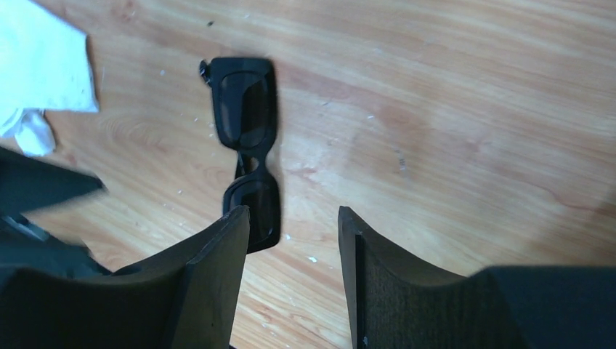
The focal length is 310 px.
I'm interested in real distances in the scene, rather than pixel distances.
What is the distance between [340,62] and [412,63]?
0.04m

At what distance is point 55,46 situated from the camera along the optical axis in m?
0.28

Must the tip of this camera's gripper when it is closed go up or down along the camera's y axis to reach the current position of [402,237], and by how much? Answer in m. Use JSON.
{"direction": "down", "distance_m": 0.025}

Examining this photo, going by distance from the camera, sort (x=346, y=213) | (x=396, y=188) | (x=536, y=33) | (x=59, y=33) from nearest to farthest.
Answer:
(x=346, y=213), (x=536, y=33), (x=396, y=188), (x=59, y=33)

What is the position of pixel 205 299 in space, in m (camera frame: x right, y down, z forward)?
(-0.027, 0.035, 0.085)

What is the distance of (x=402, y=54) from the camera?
186mm

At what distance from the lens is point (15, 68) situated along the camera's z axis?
294 mm

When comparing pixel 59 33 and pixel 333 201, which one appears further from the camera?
pixel 59 33

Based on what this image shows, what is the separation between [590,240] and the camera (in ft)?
0.58

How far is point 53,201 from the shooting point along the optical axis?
0.18 metres

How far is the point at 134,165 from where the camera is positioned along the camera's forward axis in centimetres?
29.4

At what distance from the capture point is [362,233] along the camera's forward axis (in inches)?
4.17

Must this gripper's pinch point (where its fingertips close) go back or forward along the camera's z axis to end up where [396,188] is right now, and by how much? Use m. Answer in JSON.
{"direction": "forward", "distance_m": 0.060}

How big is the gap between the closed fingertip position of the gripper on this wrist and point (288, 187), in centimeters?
9.1

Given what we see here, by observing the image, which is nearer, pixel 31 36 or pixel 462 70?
pixel 462 70

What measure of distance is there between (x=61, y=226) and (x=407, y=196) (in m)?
0.39

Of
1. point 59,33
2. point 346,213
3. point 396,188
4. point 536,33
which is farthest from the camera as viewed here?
point 59,33

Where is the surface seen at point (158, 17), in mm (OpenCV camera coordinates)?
(-114, -121, 242)

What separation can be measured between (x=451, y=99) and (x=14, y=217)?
0.27 m

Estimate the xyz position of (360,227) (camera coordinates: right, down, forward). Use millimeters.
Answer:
(20, 20, 112)

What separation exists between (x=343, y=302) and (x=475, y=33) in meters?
0.21

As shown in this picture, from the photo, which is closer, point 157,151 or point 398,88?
point 398,88

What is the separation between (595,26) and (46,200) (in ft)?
1.01

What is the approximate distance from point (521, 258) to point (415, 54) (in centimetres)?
14.1

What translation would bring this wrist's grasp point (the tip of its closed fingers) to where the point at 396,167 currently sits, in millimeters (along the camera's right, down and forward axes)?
(66, -23, 56)

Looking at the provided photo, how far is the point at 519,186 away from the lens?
182 mm

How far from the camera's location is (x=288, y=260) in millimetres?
257
